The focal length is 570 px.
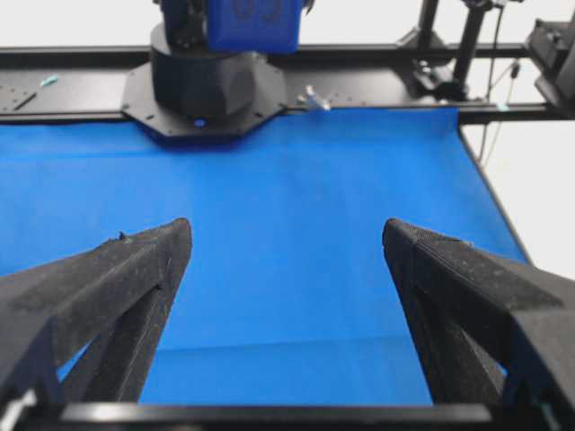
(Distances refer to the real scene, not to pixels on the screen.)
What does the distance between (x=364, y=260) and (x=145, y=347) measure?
44.4cm

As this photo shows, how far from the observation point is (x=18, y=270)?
534mm

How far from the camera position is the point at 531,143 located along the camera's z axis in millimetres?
721

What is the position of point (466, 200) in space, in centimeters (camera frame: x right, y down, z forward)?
(20.8, -1.2, 63.2)

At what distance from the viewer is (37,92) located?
0.756 metres

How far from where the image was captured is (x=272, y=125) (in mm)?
707

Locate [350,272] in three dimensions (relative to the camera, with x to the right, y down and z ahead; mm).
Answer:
(69, 59, 551)

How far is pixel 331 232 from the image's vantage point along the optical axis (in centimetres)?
58.9

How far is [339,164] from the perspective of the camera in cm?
66.7

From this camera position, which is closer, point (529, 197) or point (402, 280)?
point (402, 280)

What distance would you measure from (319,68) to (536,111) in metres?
0.304

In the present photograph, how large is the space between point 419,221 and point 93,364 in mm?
514

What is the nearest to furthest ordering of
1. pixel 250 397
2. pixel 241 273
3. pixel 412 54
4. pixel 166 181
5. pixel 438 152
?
pixel 250 397 < pixel 241 273 < pixel 166 181 < pixel 438 152 < pixel 412 54

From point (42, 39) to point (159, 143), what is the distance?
15.57 inches

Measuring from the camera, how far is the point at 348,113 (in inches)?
28.06

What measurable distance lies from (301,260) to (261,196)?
3.93 inches

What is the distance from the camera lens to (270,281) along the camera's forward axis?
1.767 feet

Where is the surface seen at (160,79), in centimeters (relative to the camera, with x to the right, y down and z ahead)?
(-13.9, -15.5, 67.1)

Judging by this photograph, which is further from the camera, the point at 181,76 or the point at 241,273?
the point at 181,76

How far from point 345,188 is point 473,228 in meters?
0.142

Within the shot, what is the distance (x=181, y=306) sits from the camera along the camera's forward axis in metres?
0.512

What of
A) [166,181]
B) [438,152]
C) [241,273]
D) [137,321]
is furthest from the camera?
[438,152]

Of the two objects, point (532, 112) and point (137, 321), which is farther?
point (532, 112)
